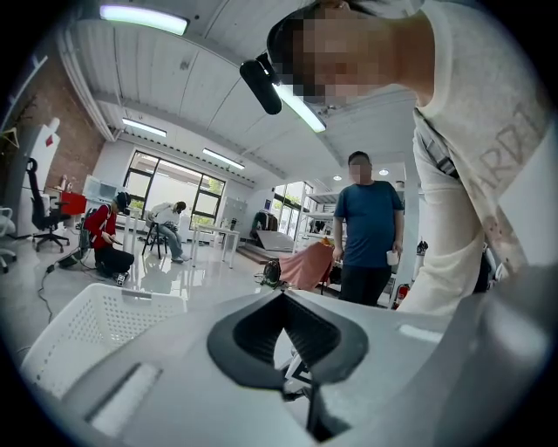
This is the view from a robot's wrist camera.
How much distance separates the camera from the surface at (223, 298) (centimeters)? It's roughly 140 centimeters from the lens.
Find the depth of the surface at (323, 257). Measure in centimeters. Roughly 144 centimeters.
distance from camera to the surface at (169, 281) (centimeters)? Looks like 132 centimeters.
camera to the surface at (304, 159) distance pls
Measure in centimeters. 318 centimeters, roughly.
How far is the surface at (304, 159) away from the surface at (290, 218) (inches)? Looks like 150 inches.
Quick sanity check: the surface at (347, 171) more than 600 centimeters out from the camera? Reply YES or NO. NO
